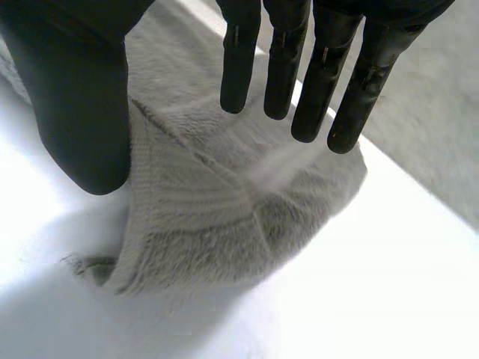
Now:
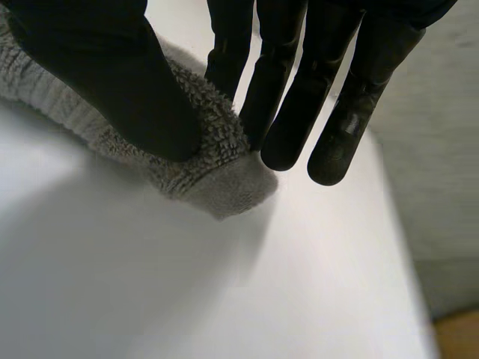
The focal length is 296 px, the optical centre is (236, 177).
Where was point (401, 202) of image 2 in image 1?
out of view
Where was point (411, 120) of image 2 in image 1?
out of view
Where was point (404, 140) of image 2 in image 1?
out of view
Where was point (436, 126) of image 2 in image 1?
out of view
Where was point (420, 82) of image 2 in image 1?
out of view
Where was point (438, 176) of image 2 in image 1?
out of view
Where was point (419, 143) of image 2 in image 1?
out of view
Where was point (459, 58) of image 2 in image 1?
out of view
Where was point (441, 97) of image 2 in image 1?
out of view
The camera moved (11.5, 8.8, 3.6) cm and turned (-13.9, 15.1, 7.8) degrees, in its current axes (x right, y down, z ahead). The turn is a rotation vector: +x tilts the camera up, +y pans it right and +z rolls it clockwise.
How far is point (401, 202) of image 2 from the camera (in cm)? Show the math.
Same point in image 1: out of view, so can't triangulate
Estimated depth ~ 69.3 cm
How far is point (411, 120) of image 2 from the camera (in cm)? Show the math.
Same point in image 1: out of view, so can't triangulate
Estimated depth ~ 59.4 cm
